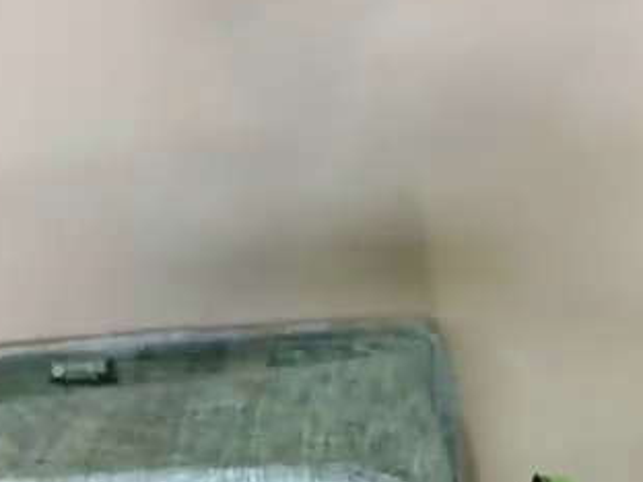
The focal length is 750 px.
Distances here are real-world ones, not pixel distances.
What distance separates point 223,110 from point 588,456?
20.6 centimetres

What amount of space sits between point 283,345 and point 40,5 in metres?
0.172

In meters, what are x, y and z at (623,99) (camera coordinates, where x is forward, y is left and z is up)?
(0.257, -0.109, 0.053)

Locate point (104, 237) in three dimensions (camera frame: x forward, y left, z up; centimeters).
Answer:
(30.8, 9.1, 0.2)

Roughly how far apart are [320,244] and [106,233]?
91 millimetres

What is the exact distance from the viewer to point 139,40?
0.282 metres

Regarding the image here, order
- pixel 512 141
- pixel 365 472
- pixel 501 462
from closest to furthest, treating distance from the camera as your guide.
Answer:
pixel 365 472, pixel 512 141, pixel 501 462

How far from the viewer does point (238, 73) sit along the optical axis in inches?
11.01

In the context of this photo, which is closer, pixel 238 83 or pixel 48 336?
pixel 238 83

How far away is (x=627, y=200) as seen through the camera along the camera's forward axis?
0.266 meters

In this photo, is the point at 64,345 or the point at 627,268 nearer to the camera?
the point at 627,268

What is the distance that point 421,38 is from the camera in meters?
0.264

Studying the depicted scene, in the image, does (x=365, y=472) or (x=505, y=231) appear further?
(x=505, y=231)

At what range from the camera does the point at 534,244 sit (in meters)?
0.277

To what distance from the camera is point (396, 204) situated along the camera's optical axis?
0.283m

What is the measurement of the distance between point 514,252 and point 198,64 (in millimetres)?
139

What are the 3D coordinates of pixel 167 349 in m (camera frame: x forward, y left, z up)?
(0.314, 0.066, -0.046)

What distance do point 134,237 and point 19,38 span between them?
99 mm

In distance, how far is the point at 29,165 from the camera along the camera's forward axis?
30.5 centimetres

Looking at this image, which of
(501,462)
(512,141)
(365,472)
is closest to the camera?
(365,472)

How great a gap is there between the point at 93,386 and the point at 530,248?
182 millimetres

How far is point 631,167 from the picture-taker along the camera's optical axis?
0.862ft

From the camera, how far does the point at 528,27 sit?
0.256m
